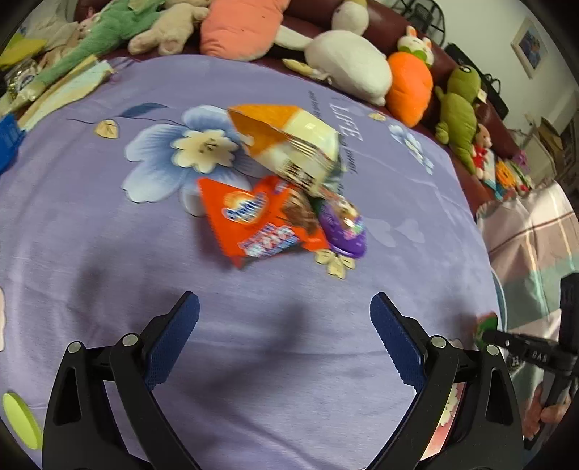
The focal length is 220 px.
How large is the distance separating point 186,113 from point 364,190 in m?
0.232

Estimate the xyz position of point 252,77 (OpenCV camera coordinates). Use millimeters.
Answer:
(-52, -267, 306)

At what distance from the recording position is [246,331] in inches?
5.22

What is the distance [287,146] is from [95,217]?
163 mm

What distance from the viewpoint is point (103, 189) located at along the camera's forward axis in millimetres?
145

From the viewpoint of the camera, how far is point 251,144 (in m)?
0.155

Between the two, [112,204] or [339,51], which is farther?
[339,51]

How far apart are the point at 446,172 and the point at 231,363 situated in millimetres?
561

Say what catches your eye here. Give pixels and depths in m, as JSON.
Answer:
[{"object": "orange-and-cream bag", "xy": [289, 144], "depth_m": 0.147}, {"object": "purple packet", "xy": [344, 227], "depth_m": 0.181}, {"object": "red wrapper", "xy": [253, 220], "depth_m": 0.138}, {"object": "purple cloth", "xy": [108, 260], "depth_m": 0.122}]

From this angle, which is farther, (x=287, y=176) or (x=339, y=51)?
(x=339, y=51)

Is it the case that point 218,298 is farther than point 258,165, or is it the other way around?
point 258,165

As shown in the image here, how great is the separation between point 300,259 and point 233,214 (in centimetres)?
6.6

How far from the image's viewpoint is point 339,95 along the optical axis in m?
0.374

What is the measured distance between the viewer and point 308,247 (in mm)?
160

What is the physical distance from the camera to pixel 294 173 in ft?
0.515

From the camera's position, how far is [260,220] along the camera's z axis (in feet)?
0.448

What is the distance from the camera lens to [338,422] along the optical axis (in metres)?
0.115

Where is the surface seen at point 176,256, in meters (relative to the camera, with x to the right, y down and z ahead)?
(-0.074, 0.015, 0.141)
